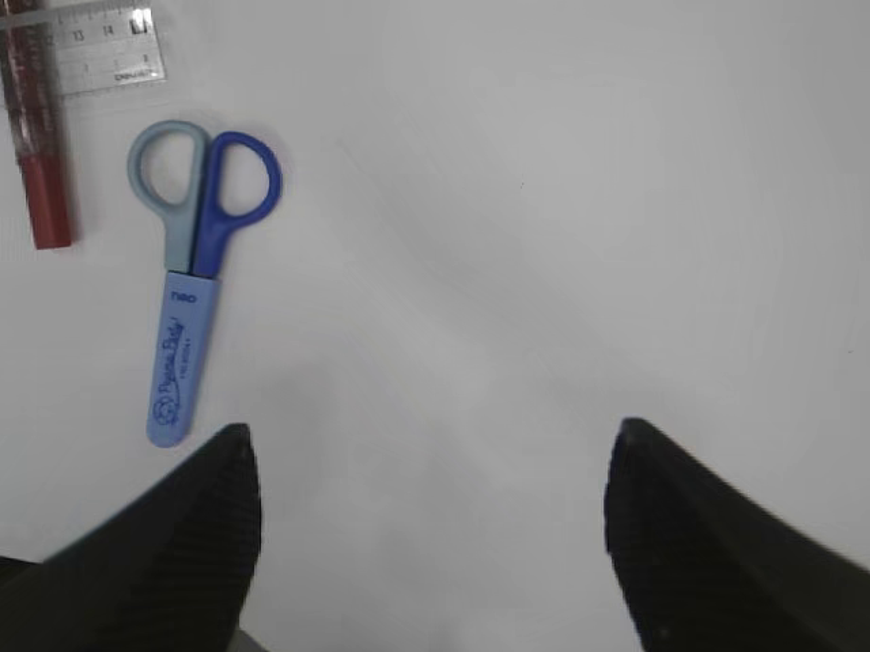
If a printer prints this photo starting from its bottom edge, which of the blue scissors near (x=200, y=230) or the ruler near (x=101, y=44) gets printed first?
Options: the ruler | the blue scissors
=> the blue scissors
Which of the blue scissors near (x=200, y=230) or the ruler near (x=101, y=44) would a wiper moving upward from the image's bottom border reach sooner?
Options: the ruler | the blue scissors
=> the blue scissors
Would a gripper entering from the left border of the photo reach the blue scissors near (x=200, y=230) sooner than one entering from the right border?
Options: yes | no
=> yes
